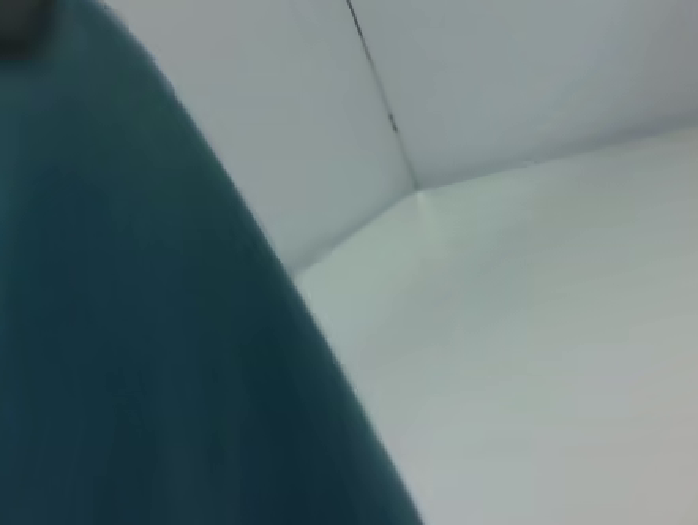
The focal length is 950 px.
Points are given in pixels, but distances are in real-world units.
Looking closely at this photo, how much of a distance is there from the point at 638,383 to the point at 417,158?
2.304 ft

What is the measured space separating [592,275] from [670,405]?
0.744ft

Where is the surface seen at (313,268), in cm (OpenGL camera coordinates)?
(-3.9, -0.6, -103.5)

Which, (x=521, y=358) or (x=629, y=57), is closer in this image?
(x=521, y=358)

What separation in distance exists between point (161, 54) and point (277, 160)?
170 millimetres

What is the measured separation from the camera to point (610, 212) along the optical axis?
82.0 centimetres

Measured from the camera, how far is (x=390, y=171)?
115.4 centimetres

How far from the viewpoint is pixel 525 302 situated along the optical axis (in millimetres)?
678

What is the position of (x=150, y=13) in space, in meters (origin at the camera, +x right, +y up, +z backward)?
(-0.189, 0.237, -0.907)

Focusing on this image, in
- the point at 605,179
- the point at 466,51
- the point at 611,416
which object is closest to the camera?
the point at 611,416

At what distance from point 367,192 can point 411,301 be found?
1.145 feet

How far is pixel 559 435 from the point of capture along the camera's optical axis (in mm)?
474

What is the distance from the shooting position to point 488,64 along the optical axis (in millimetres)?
1067

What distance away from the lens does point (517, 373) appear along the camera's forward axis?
0.56 meters

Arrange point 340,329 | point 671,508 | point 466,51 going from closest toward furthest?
1. point 671,508
2. point 340,329
3. point 466,51

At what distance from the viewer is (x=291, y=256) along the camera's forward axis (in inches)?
39.95

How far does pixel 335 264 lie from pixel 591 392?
54.0 centimetres

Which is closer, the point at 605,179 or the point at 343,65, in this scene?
the point at 605,179

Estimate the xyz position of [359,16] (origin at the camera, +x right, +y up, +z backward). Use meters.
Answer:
(0.012, 0.295, -1.143)

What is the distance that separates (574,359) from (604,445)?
108 mm

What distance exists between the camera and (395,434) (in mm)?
549

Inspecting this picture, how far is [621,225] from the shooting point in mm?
772
